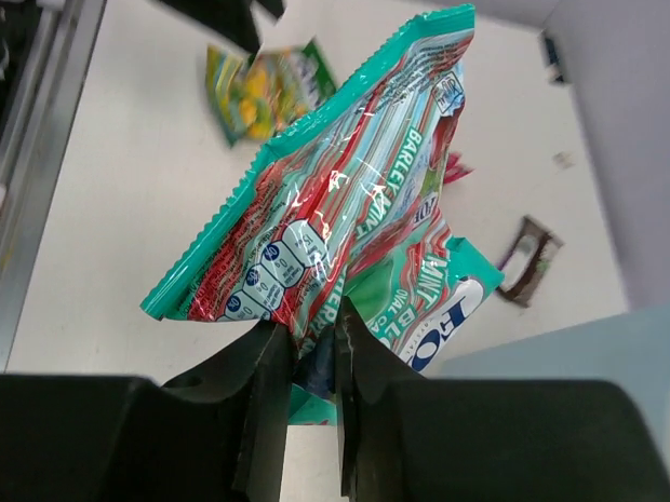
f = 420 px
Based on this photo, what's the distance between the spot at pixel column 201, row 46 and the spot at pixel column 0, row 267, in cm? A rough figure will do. Approximately 34 centimetres.
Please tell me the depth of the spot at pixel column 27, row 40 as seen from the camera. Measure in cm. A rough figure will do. Approximately 47 centimetres.
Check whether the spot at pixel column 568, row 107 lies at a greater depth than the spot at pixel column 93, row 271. Yes.
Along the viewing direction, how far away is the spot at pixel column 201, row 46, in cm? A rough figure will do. Approximately 53 centimetres.
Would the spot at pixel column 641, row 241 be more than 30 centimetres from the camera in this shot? Yes.
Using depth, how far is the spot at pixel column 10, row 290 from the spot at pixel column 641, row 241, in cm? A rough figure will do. Approximately 74 centimetres.
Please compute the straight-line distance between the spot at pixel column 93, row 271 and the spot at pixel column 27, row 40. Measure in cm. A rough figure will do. Approximately 28 centimetres.
